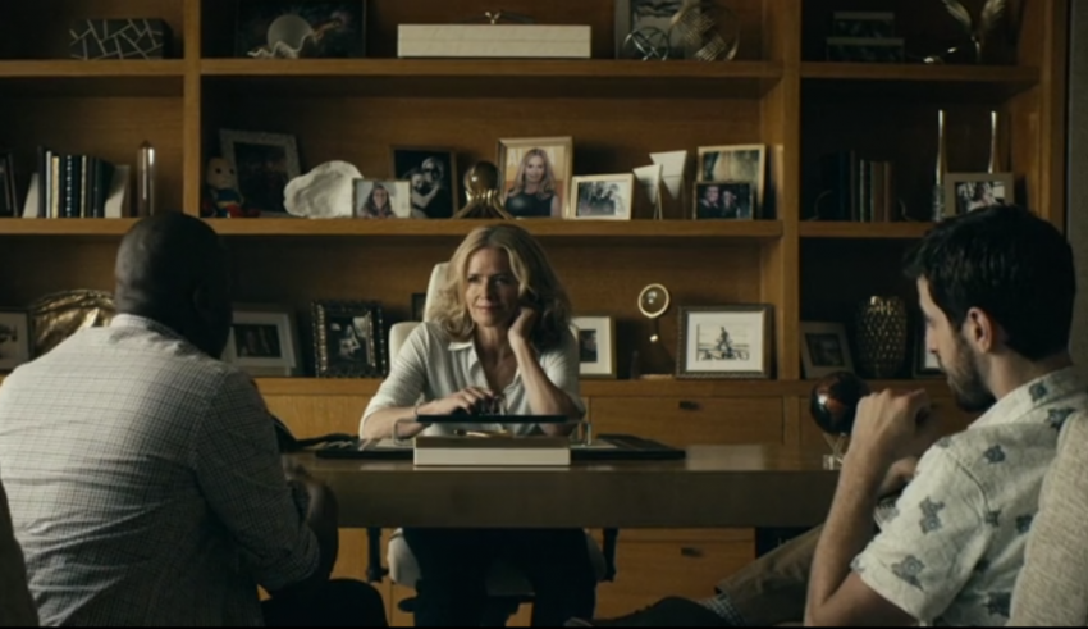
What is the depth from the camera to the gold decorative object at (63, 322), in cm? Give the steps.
Opposite edges: (29, 335), (112, 295)
True span across the view: about 28.5 cm
Span in the image = sqrt((112 - 29)^2 + (335 - 295)^2) = 92 px
Focal length: about 1600 px
Depth = focal length * true span / span in the image = 1600 * 28.5 / 92 = 495.7 cm
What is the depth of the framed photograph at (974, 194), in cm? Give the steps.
Opposite edges: (943, 194), (1014, 193)
True span across the view: about 21.3 cm
Span in the image = sqrt((1014 - 943)^2 + (194 - 193)^2) = 71 px
Depth = focal length * true span / span in the image = 1600 * 21.3 / 71 = 480.0 cm
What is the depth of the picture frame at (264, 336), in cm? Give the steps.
Opposite edges: (222, 357), (297, 357)
True span across the view: about 22.7 cm
Span in the image = 297 - 222 = 75 px
Depth = focal length * true span / span in the image = 1600 * 22.7 / 75 = 484.3 cm
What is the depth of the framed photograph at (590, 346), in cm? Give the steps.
Opposite edges: (593, 315), (593, 376)
True span across the view: about 18.5 cm
Span in the image = 376 - 315 = 61 px
Depth = focal length * true span / span in the image = 1600 * 18.5 / 61 = 485.2 cm
